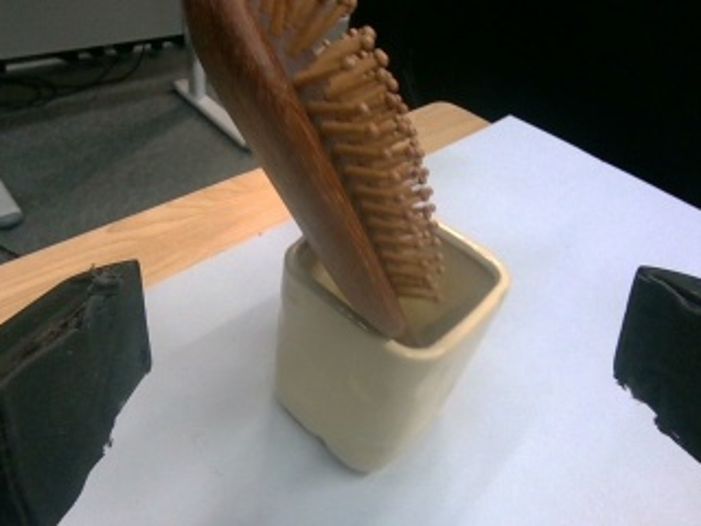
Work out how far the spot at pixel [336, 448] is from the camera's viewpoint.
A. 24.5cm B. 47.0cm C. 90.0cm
A

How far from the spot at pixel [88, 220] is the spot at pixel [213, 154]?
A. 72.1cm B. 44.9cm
B

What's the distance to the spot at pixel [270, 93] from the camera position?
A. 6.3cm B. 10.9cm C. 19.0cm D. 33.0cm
B

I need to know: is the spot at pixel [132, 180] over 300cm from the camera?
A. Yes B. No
B

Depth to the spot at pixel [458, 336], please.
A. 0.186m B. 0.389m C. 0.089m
A

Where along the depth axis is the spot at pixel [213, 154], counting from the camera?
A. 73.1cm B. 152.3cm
B

